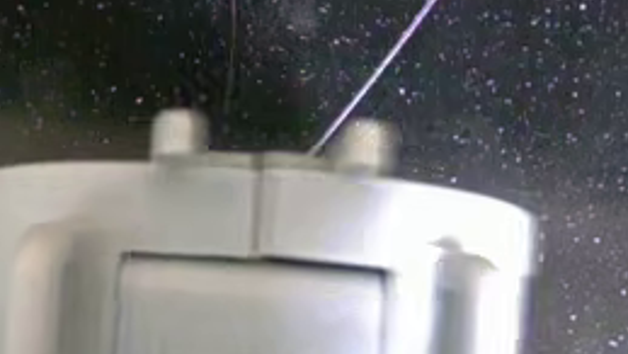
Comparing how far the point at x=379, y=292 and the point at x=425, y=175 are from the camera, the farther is the point at x=425, y=175.
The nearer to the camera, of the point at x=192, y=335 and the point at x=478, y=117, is the point at x=192, y=335.
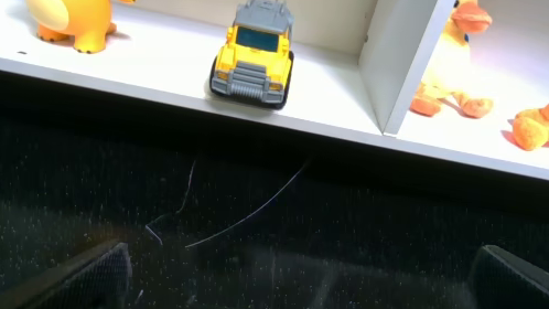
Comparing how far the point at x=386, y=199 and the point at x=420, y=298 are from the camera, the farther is the point at x=386, y=199.
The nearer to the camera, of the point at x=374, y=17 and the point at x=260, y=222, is the point at x=260, y=222.
